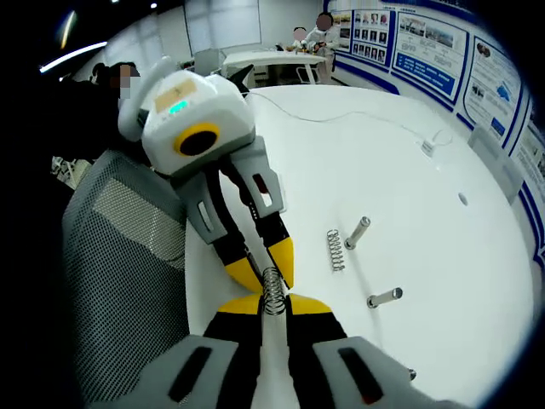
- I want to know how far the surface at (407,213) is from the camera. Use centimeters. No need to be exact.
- 25 centimeters
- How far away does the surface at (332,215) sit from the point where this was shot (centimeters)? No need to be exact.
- 25 centimeters
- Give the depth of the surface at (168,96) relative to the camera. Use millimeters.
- 70 millimeters
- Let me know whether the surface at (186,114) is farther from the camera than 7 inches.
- no
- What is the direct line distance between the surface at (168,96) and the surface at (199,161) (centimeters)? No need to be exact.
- 6 centimeters
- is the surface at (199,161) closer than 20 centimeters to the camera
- yes
